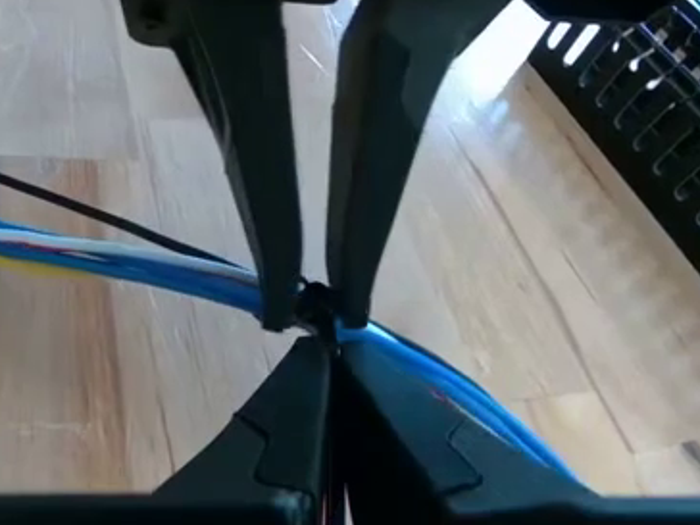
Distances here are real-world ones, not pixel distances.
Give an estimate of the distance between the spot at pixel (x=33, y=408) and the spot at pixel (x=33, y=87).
~4.3 inches
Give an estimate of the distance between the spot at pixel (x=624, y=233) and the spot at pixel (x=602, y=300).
~1.8 inches
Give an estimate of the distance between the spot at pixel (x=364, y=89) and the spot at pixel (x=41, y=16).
~6.4 inches
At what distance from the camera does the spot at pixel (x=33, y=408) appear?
~5.2 inches
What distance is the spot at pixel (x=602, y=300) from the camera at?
~9.3 inches
